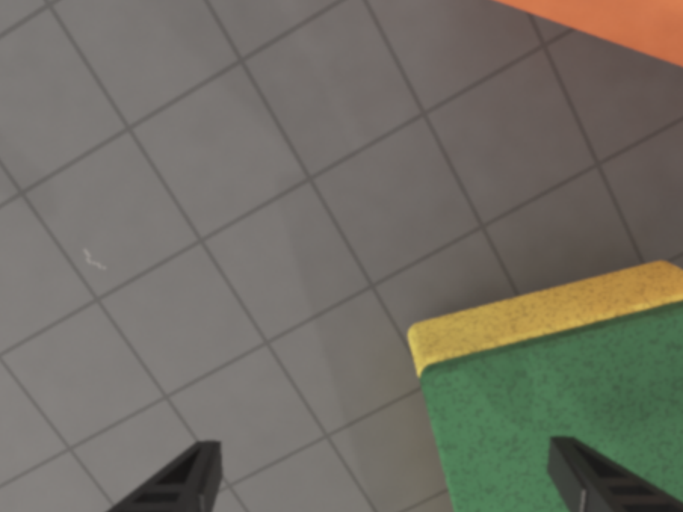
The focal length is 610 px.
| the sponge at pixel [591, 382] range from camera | 13.2 cm |
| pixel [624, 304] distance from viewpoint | 13.8 cm |
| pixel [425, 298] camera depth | 16.2 cm |
